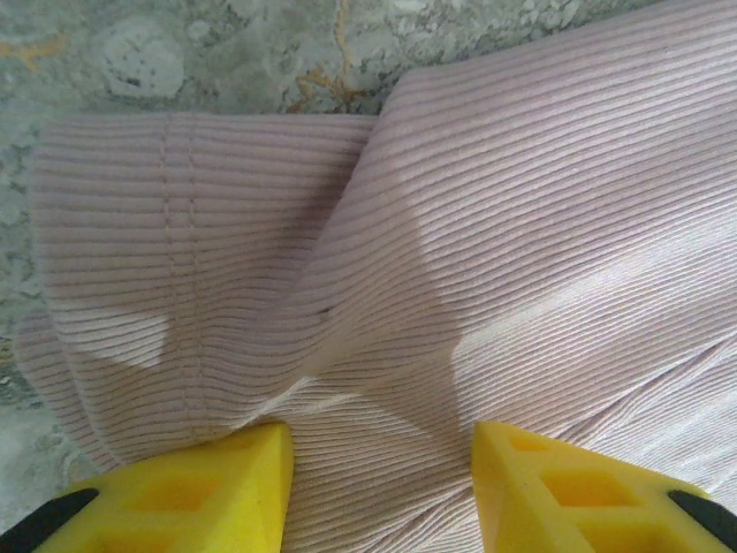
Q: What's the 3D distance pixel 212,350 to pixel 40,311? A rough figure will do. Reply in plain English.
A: The real-world distance between pixel 212,350 and pixel 40,311 is approximately 0.03 m.
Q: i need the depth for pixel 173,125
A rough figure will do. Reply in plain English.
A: The distance from the camera to pixel 173,125 is 0.06 m.
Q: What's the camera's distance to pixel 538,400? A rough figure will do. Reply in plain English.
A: The photo places pixel 538,400 at a depth of 0.10 m.
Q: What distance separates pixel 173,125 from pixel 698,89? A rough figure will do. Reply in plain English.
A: Pixel 698,89 lies at a distance from pixel 173,125 of about 0.09 m.
